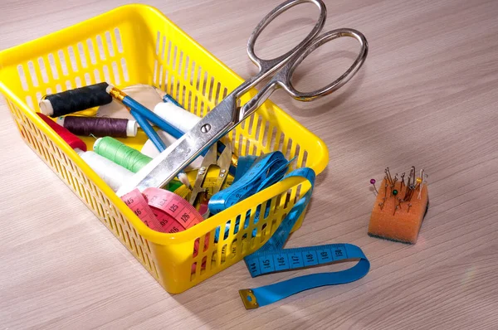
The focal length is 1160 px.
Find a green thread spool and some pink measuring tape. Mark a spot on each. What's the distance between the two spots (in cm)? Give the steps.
Green thread spool: pixel (126, 157), depth ~ 90.2 cm
Pink measuring tape: pixel (162, 210), depth ~ 83.0 cm
Gap in the image plane ~ 5.1 cm
Depth gap = 90.2 - 83.0 = 7.2 cm
Distance = sqrt(gap in the image plane**2 + depth gap**2) = sqrt(5.1**2 + 7.2**2) = 8.8 cm
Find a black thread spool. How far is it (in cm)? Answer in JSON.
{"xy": [99, 126], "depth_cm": 93.8}
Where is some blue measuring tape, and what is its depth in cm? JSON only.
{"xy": [277, 241], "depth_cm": 85.9}
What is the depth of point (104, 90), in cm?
95.4
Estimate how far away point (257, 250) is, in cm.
86.0
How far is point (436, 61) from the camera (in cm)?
104.3
